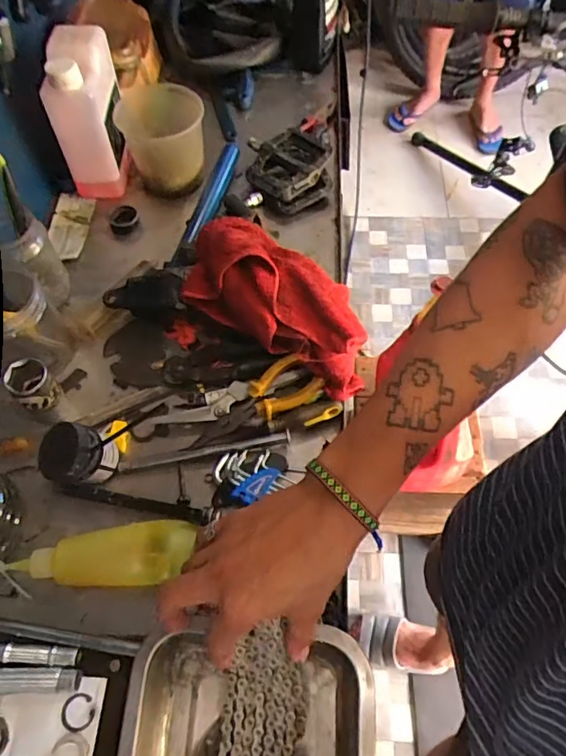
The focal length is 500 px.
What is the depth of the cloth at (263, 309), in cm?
53.7
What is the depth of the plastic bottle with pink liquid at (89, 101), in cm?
66.3
